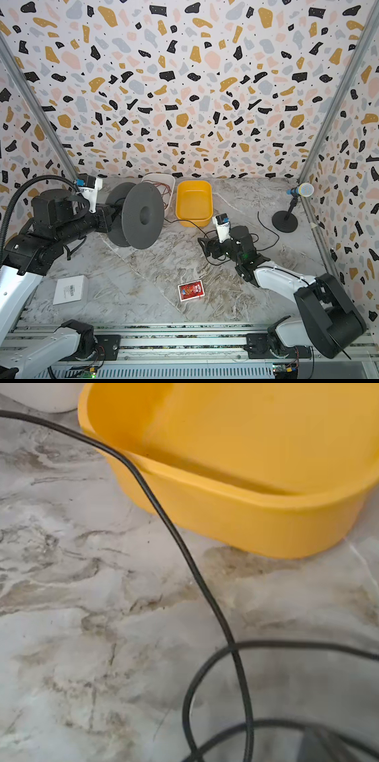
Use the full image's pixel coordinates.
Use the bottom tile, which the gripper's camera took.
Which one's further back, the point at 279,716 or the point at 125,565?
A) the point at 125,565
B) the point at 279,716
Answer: A)
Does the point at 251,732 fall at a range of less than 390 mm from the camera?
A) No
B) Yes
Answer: B)
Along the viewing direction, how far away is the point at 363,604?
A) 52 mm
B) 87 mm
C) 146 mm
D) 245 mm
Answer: D)
